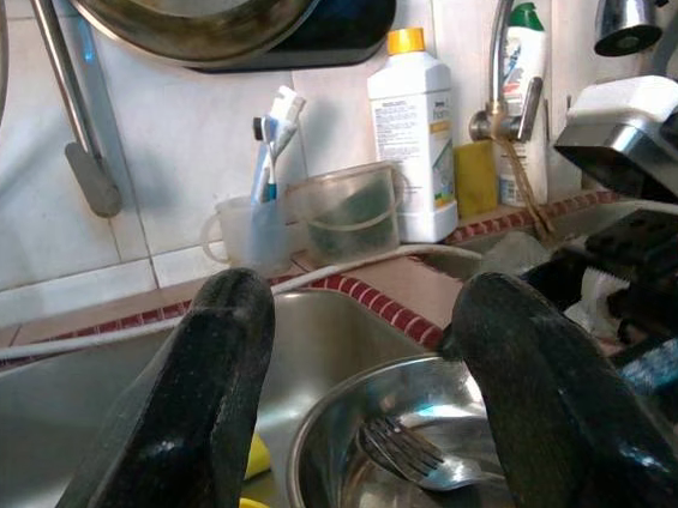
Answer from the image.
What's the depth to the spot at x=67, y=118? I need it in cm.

44.8 cm.

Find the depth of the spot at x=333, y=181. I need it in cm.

46.8 cm.

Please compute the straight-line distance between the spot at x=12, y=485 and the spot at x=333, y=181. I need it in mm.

387 mm.

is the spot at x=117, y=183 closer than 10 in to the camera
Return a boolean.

False

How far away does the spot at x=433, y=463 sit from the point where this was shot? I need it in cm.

22.4 cm.

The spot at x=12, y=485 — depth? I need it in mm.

396 mm.

